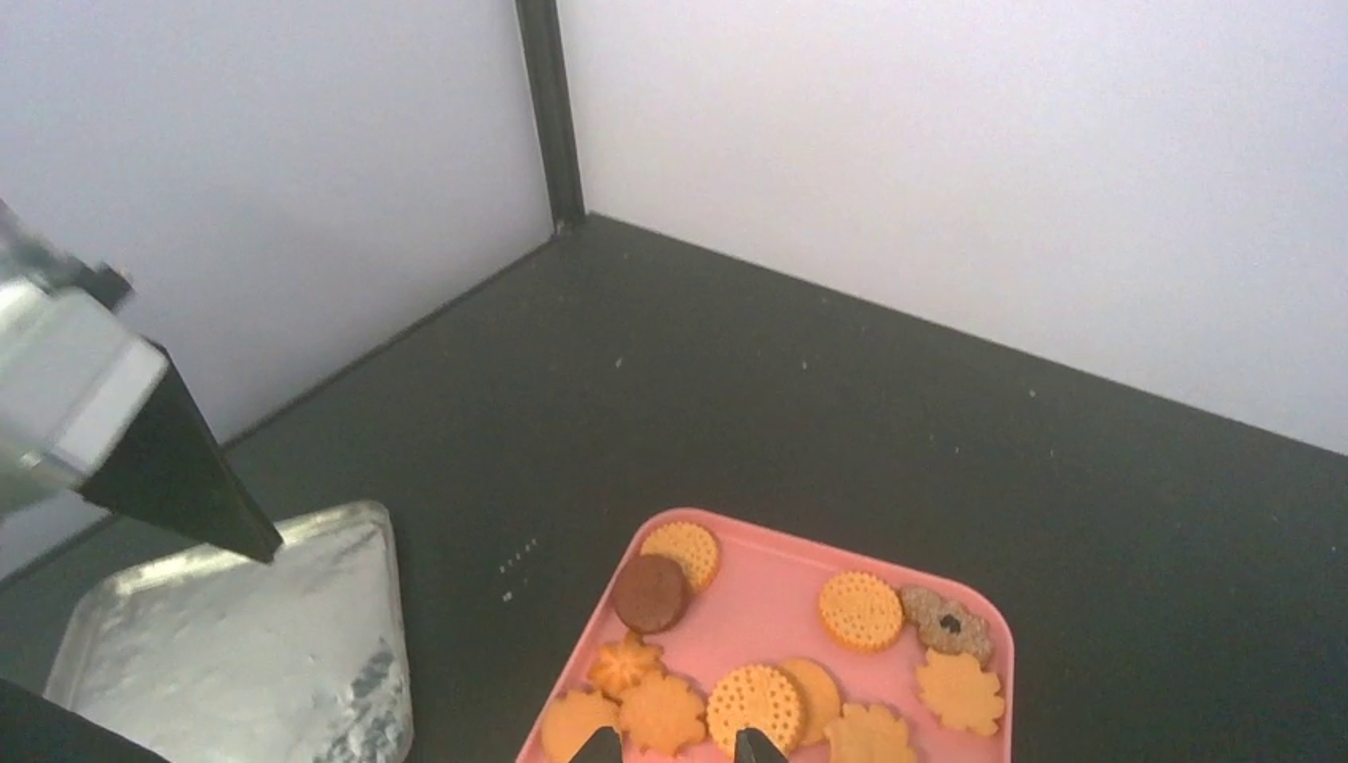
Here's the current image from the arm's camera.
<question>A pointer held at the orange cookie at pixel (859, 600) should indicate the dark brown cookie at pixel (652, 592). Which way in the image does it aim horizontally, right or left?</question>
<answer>left</answer>
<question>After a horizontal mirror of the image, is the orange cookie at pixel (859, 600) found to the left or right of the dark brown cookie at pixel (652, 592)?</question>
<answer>left</answer>
